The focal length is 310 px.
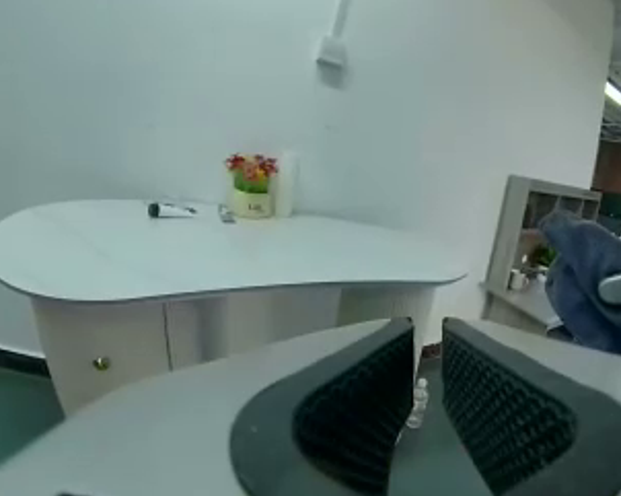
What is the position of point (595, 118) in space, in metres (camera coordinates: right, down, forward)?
(1.800, -0.773, 1.311)

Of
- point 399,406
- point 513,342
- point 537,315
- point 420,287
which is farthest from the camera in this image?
point 537,315

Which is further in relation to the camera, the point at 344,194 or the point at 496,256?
the point at 496,256

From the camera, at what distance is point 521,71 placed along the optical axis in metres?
1.098

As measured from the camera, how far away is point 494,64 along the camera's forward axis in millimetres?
1066

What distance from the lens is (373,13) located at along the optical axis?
3.002 feet

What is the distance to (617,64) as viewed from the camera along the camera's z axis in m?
1.653

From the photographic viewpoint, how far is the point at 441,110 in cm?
110.4

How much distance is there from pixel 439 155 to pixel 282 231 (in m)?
0.729

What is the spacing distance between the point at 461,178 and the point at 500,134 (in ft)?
1.029

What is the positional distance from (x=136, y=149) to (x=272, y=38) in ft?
1.833

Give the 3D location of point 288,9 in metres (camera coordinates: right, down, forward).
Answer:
(-0.128, -0.770, 0.876)

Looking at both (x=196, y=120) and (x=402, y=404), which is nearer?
(x=402, y=404)

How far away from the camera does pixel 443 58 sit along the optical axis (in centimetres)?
102.0

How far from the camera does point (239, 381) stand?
0.086m

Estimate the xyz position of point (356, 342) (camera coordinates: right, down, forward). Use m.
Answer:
(0.013, 0.030, 0.101)

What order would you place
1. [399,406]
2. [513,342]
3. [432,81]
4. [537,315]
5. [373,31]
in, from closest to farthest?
[513,342] < [399,406] < [373,31] < [432,81] < [537,315]

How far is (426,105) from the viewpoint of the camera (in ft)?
3.567

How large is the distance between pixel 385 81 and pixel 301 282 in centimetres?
81.9

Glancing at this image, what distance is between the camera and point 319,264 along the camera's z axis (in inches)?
29.92

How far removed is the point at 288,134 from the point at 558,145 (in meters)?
1.500

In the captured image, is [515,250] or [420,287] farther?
[515,250]

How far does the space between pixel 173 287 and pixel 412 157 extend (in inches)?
37.76
